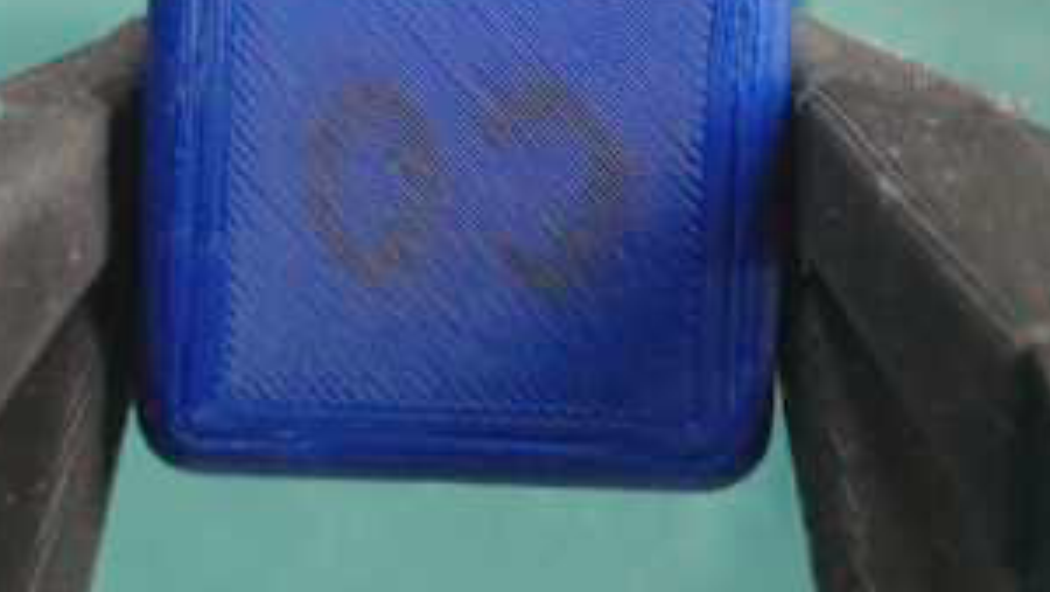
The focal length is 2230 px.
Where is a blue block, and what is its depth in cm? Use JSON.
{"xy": [467, 113], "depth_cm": 14.5}
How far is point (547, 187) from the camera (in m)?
0.145
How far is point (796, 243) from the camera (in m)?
0.149
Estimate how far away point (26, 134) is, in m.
0.133
